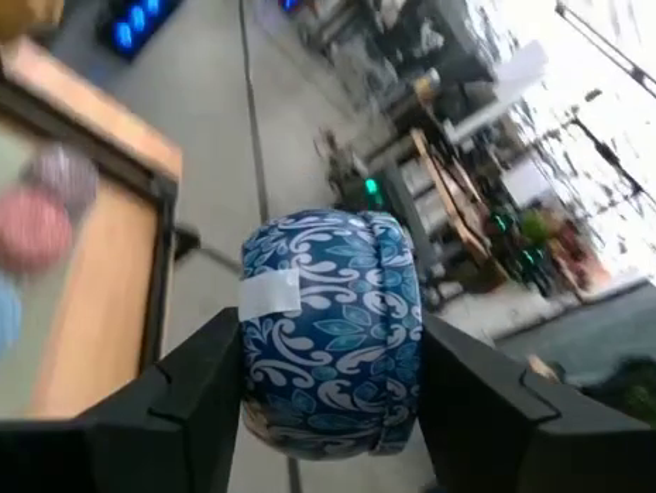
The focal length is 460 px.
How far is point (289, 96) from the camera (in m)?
4.412
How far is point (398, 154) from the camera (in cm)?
398.9
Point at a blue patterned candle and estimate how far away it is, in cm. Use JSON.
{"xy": [329, 332], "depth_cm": 9.0}
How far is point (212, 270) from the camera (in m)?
2.180
